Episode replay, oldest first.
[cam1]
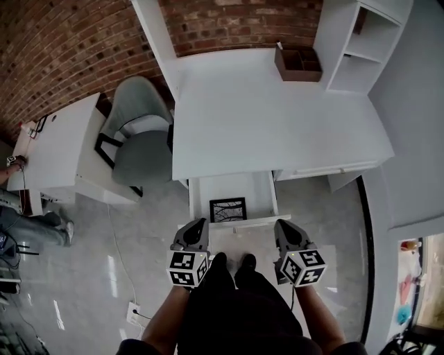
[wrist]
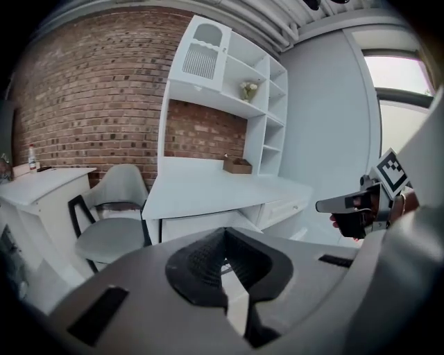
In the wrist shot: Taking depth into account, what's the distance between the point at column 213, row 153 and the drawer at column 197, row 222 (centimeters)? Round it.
67

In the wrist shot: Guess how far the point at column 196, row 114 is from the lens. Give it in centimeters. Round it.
78

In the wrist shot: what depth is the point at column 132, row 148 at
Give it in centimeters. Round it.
63

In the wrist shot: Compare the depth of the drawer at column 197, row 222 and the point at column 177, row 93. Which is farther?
point at column 177, row 93

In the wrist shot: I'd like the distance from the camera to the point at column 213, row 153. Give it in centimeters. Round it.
95

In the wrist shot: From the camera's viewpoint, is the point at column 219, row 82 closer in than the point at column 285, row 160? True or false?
true

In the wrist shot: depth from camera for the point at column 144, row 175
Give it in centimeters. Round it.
72

